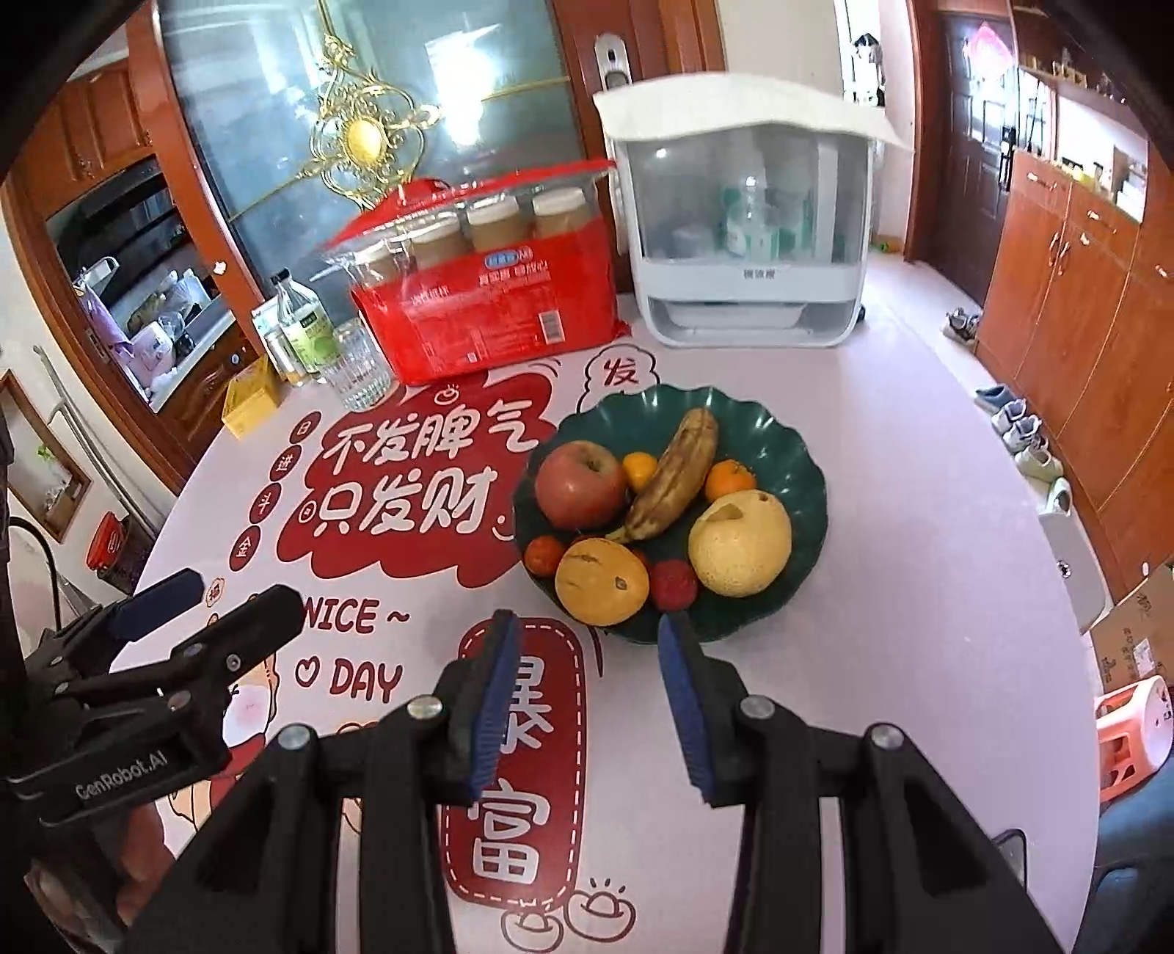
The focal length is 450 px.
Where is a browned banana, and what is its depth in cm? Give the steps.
Location: (679, 473)
Opposite edges: (654, 471), (697, 497)
Span in pixels = sqrt((697 - 654)**2 + (497 - 471)**2) = 50 px
True span ~ 3.5 cm
Depth = focal length * true span / span in pixels = 450 * 3.5 / 50 = 31.5 cm
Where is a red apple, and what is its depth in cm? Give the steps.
Location: (580, 483)
Opposite edges: (534, 493), (627, 479)
Span in pixels = sqrt((627 - 534)**2 + (493 - 479)**2) = 94 px
True span ~ 6.9 cm
Depth = focal length * true span / span in pixels = 450 * 6.9 / 94 = 33.0 cm
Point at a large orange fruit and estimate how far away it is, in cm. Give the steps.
Location: (603, 580)
Opposite edges: (560, 560), (642, 606)
Span in pixels = sqrt((642 - 560)**2 + (606 - 560)**2) = 94 px
True span ~ 5.5 cm
Depth = focal length * true span / span in pixels = 450 * 5.5 / 94 = 26.3 cm
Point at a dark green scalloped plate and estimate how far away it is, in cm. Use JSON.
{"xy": [800, 453], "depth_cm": 33.1}
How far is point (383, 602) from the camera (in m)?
0.34
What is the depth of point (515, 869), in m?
0.21
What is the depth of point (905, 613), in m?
0.26
